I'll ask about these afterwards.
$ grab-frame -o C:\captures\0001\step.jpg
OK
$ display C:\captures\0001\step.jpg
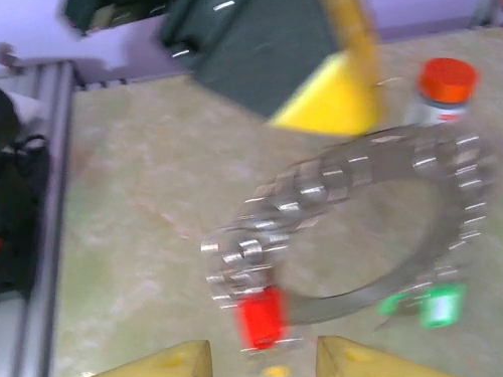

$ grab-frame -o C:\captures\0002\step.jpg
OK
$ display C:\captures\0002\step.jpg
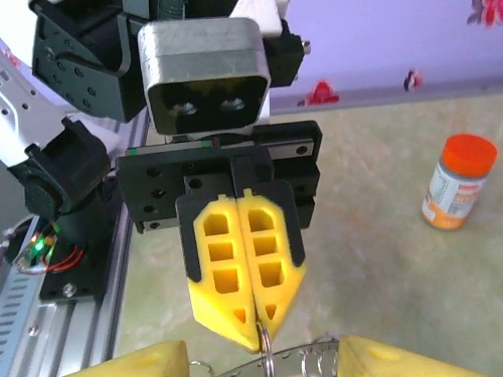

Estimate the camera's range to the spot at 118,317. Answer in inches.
16.3 inches.
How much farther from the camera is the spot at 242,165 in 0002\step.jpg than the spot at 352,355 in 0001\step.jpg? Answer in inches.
3.9 inches.
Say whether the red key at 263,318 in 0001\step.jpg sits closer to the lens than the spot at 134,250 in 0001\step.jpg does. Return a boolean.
True
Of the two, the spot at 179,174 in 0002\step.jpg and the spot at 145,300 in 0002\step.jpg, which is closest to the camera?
The spot at 179,174 in 0002\step.jpg.
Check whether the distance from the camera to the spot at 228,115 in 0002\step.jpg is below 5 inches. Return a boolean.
False
